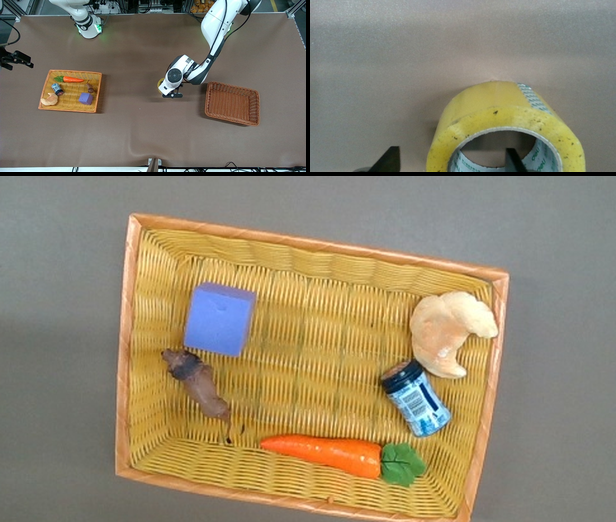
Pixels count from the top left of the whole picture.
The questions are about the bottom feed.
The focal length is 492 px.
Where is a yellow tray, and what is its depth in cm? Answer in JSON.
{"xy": [156, 289], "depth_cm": 53.7}
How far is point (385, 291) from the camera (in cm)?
55.7
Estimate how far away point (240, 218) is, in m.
0.557
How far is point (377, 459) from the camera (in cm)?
55.9
